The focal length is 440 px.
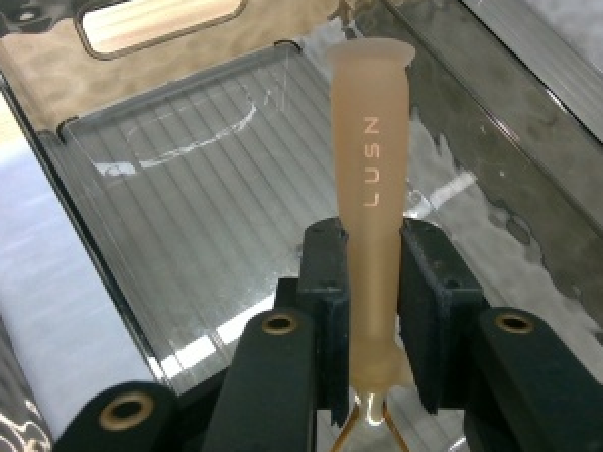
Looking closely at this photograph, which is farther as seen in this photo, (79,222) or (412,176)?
(412,176)

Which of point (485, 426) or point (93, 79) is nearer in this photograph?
point (485, 426)

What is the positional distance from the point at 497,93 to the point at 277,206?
4.77 inches

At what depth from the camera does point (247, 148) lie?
0.242 meters

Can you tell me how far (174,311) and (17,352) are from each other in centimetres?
6.3

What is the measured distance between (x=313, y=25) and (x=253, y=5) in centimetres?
3.6

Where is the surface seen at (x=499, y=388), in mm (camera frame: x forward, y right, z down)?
(59, 28, 23)

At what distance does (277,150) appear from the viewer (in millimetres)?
244

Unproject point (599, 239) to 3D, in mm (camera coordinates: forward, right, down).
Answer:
(153, 110, 5)

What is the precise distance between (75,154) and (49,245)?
49 mm

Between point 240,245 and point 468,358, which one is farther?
point 240,245

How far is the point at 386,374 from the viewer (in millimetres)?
84

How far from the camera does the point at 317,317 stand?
75 mm

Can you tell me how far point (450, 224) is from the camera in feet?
0.740

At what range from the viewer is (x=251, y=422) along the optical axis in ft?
0.167

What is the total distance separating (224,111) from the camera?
0.251m

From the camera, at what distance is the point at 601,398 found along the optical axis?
0.051 metres
